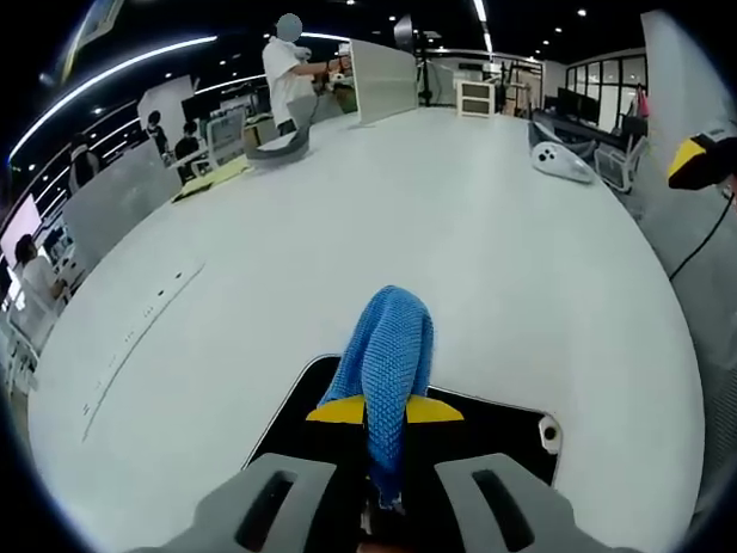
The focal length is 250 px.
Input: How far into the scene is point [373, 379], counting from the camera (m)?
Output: About 0.099m
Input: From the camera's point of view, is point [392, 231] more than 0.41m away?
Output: No
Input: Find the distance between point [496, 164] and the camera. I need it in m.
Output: About 0.401m
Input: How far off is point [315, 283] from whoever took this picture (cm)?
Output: About 21.3cm
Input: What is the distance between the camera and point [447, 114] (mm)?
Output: About 1016mm
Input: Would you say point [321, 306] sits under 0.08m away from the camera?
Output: No
